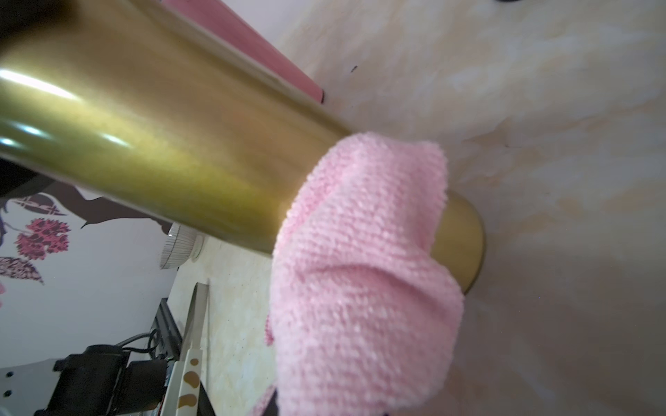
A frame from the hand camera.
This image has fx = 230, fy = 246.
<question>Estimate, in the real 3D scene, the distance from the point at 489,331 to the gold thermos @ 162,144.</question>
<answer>163 millimeters</answer>
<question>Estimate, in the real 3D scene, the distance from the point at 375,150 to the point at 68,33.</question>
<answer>87 millimeters</answer>
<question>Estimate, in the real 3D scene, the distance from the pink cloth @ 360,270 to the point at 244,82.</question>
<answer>64 millimeters</answer>
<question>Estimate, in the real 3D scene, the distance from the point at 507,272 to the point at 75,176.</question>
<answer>187 millimeters</answer>
